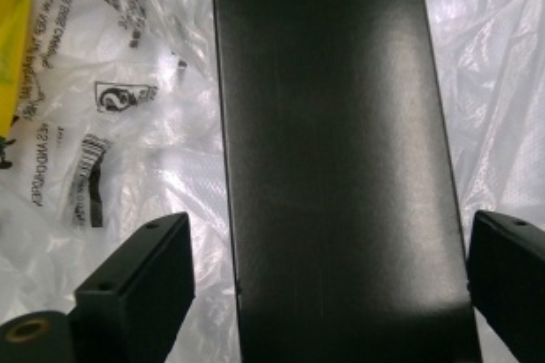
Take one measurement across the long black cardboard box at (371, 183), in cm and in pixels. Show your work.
True size ≈ 4.6 cm
Edge pixels: (227, 197), (452, 176)
Apparent size = sqrt((452 - 227)^2 + (197 - 176)^2) = 226 px
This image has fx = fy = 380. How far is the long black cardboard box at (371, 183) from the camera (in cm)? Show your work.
Depth = focal length * true size / apparent size = 380 * 4.6 / 226 = 7.7 cm
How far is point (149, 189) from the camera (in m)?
0.14
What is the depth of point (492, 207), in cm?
13.2
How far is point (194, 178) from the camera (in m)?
0.14
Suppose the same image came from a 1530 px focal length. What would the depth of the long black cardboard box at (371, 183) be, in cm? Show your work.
Depth = focal length * true size / apparent size = 1530 * 4.6 / 226 = 31.1 cm
